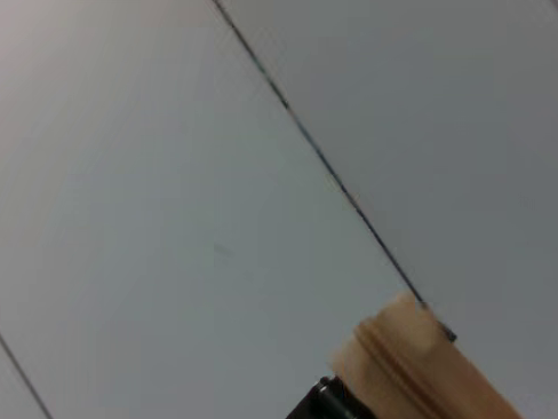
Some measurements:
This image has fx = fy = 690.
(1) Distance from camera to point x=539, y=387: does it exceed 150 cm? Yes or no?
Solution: no
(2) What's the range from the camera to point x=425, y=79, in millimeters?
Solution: 602 mm
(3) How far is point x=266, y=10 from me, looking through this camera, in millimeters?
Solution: 677 mm
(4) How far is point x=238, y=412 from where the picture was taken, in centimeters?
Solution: 70.8 cm
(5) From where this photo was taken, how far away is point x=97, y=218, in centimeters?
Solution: 71.0 cm
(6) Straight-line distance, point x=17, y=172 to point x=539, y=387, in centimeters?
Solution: 54.5 cm
